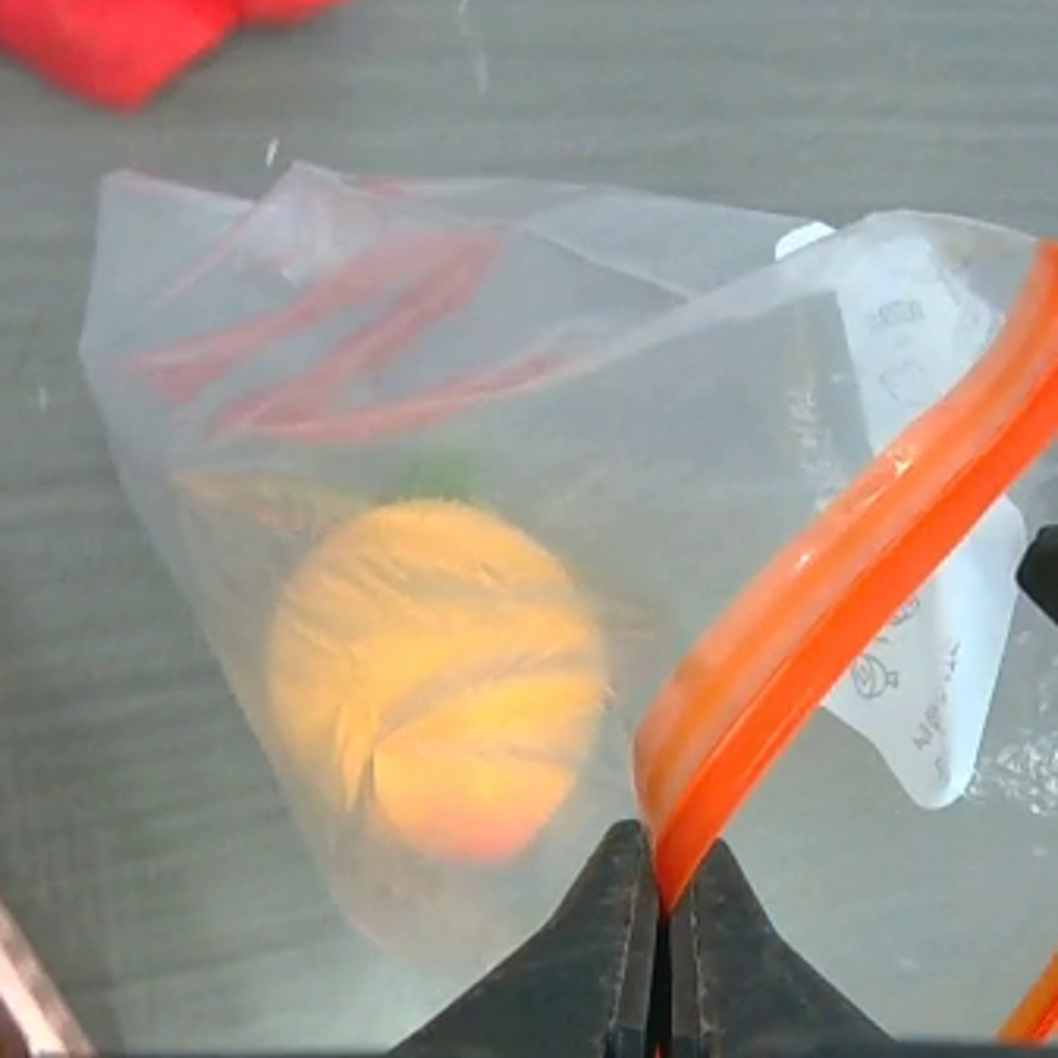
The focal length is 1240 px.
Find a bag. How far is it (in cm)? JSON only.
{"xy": [572, 510], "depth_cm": 36.6}
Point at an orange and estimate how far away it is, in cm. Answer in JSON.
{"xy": [441, 689], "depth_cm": 36.4}
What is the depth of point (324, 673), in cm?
37.8
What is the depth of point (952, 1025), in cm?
46.7
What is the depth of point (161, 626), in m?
0.388
